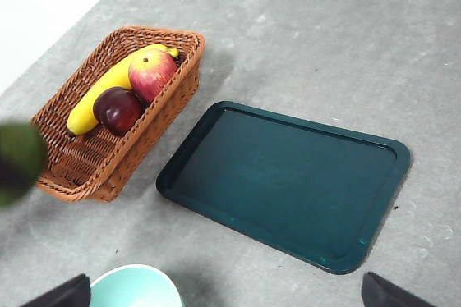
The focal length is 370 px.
Q1. With only a small cloth at hand, which would be harder to cover completely, the red apple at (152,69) or the wicker basket at (99,174)?
A1. The wicker basket

Q2. If a crop box centered on the red apple were slid until it was centered on the banana, would it slide right or left?
A2. Left

Q3. To move the view from the red apple over to the banana, should the camera pan right or left?
A3. Left

Q4. Reading the image from its top edge downward, does the red apple come before the banana?
A4. Yes

